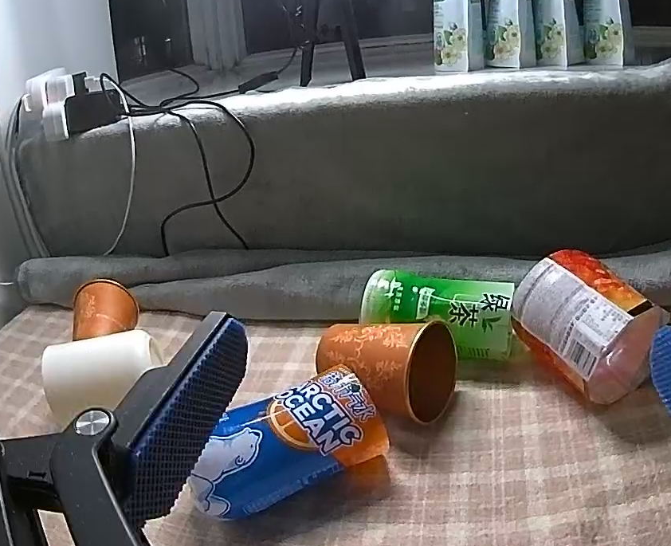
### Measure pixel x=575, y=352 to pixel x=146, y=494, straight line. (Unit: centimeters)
27.7 cm

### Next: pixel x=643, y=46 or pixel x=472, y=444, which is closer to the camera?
pixel x=472, y=444

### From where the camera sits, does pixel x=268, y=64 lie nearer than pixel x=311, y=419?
nope

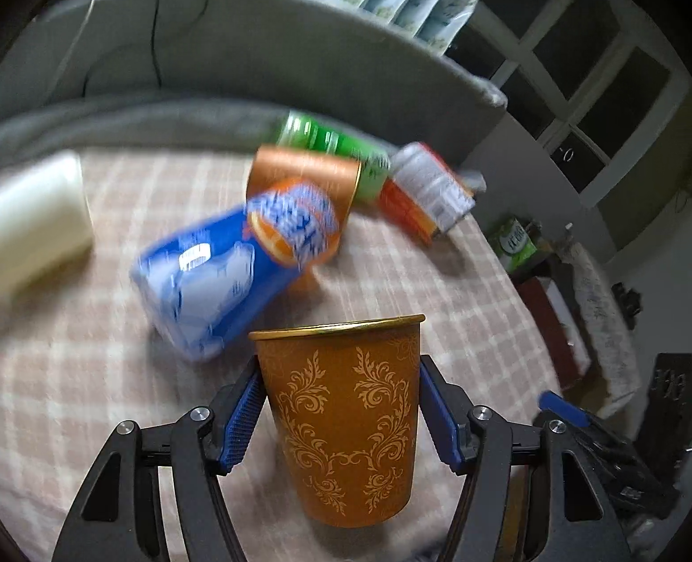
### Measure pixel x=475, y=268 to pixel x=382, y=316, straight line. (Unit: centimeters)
18.9 cm

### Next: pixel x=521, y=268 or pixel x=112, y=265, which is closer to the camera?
pixel x=112, y=265

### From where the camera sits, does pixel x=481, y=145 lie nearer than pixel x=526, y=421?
nope

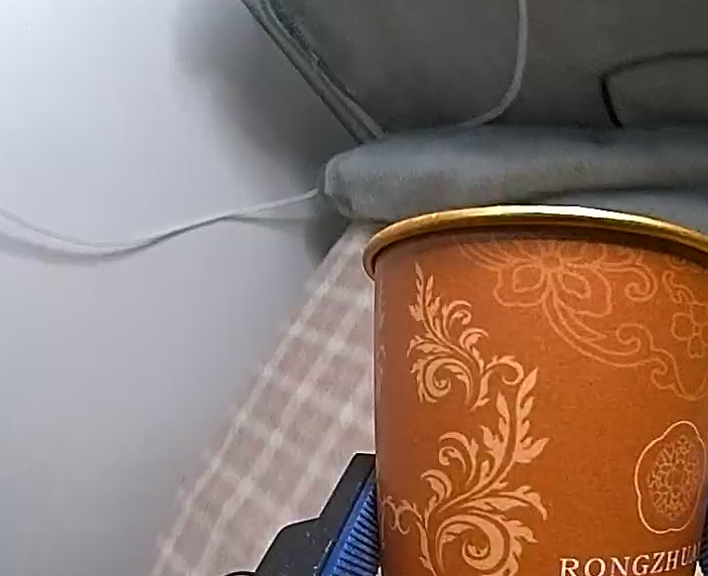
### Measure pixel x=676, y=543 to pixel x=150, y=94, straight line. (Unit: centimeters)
45.7 cm

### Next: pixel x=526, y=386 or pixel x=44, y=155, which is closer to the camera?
pixel x=526, y=386

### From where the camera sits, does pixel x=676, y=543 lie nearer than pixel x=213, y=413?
yep

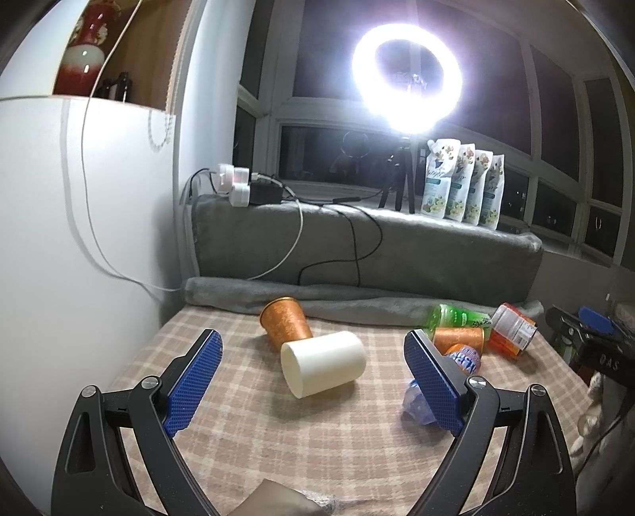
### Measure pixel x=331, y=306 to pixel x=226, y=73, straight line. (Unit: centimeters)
68.8 cm

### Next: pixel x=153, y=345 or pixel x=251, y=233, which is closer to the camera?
pixel x=153, y=345

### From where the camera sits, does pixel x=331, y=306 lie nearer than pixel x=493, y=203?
yep

